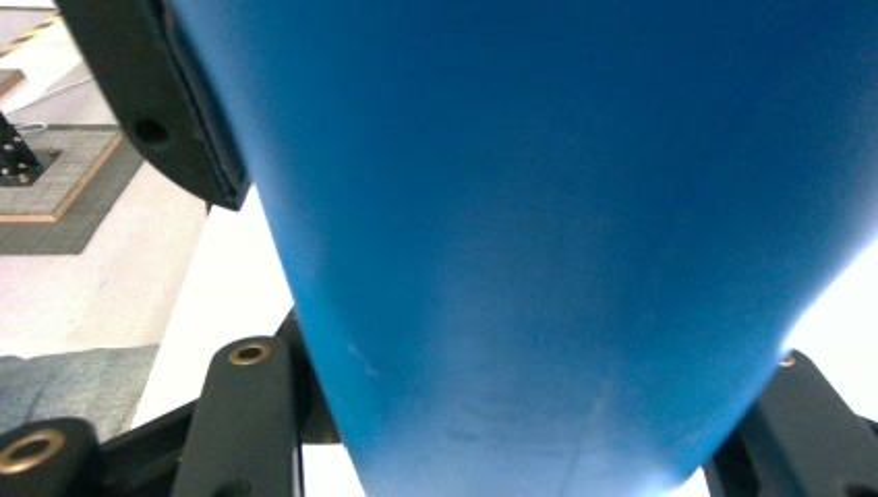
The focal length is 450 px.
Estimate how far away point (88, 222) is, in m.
1.180
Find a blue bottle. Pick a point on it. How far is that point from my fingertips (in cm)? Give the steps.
Where the fingertips would meet: at (474, 274), depth ≈ 11.2 cm
Blue bottle: at (560, 237), depth ≈ 4.2 cm
Ahead = object depth - fingertip depth = 4.2 - 11.2 = -7.0 cm
Right of the fingertips ≈ 0.2 cm
Down from the fingertips ≈ -0.8 cm
Straight-line distance = √(ahead² + right² + down²) = √((-7.0)² + 0.2² + (-0.8)²) = 7.0 cm
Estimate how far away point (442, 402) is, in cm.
6.0
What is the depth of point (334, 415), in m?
0.077
